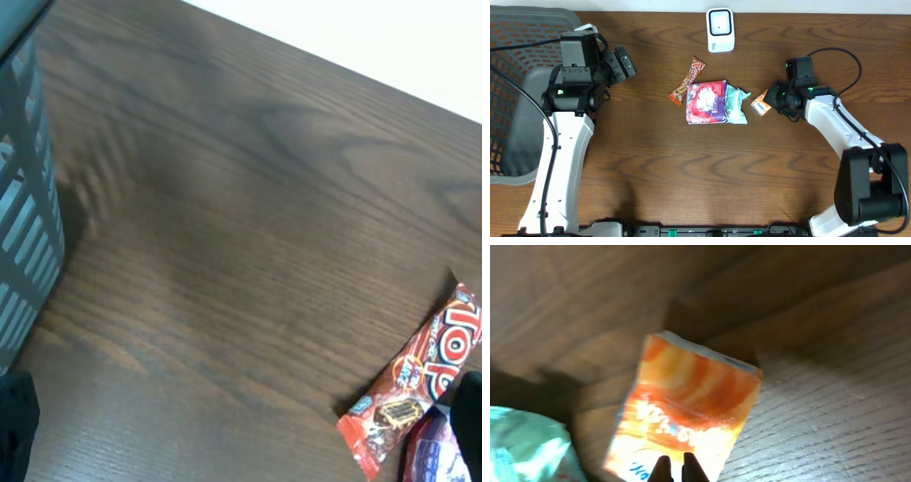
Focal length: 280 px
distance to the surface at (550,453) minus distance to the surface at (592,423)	-0.037 m.
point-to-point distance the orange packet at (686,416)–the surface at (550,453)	0.071 m.
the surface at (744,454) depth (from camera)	0.145 m.
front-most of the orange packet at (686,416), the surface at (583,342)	The orange packet at (686,416).
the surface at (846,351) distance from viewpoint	0.129 m.
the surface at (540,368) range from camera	0.171 m.
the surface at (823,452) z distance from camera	0.136 m.
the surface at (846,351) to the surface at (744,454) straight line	0.067 m.
